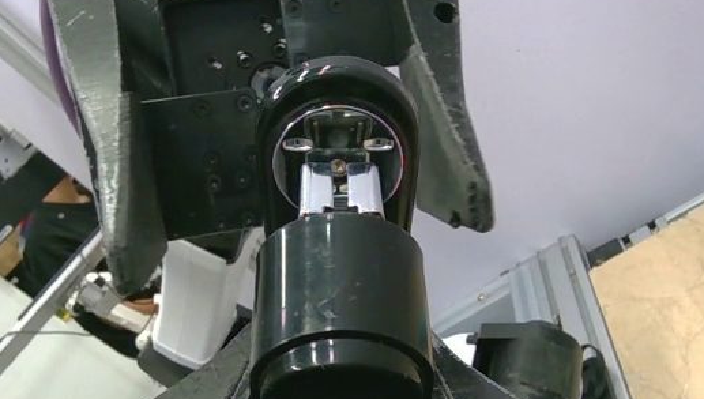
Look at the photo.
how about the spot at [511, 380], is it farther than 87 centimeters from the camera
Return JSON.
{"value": false}

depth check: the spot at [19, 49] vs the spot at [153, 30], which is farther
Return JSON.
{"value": "spot at [19, 49]"}

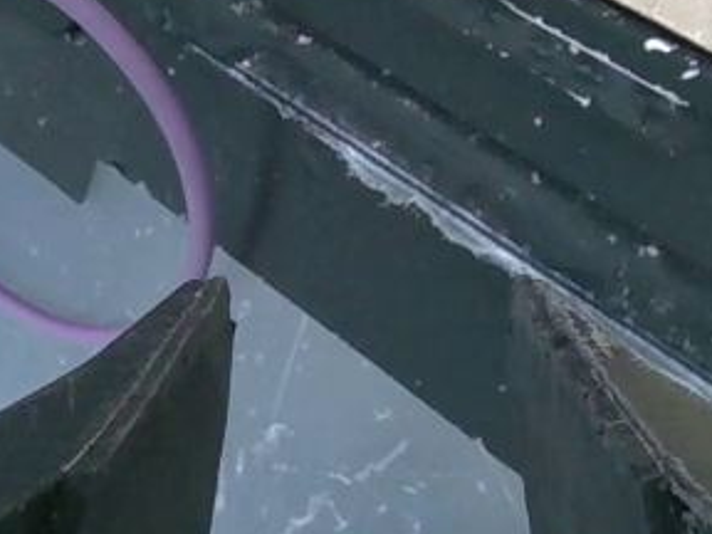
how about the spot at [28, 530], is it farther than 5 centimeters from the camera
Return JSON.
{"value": true}

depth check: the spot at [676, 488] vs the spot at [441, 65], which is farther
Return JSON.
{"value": "spot at [441, 65]"}

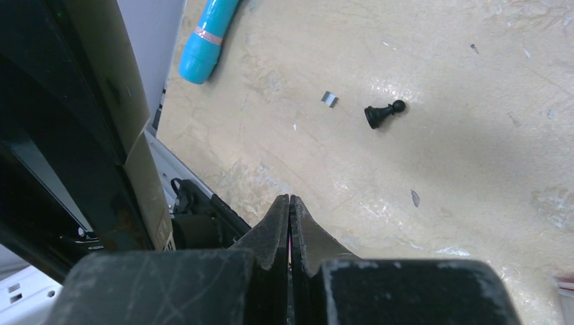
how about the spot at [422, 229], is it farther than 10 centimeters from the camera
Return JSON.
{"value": true}

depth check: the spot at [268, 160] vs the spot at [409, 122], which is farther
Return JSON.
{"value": "spot at [268, 160]"}

